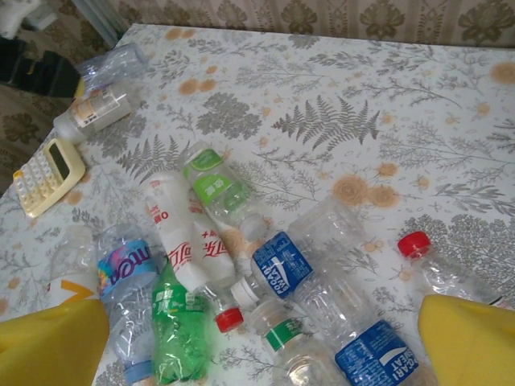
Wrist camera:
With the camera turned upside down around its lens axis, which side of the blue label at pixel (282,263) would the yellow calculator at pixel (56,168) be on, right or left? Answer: right
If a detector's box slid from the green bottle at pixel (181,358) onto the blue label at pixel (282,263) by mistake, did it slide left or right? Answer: right
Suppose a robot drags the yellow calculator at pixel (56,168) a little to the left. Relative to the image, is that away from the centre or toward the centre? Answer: away from the centre
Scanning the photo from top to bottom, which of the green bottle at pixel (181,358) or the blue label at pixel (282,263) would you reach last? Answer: the green bottle
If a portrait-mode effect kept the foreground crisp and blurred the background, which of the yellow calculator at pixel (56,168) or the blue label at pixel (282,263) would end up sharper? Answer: the blue label
